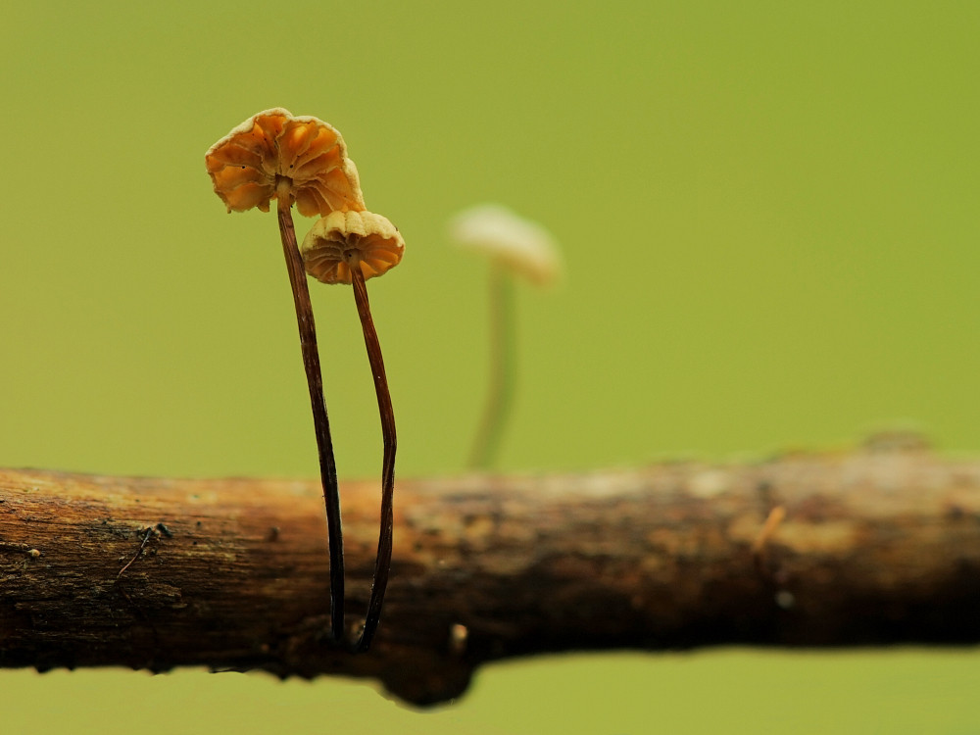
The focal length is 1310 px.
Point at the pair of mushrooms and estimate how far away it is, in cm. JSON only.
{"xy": [326, 257], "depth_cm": 8.7}
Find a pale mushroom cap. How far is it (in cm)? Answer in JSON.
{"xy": [284, 158], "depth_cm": 8.5}
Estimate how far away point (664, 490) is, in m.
0.123
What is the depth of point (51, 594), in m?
0.088
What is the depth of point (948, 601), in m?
0.124
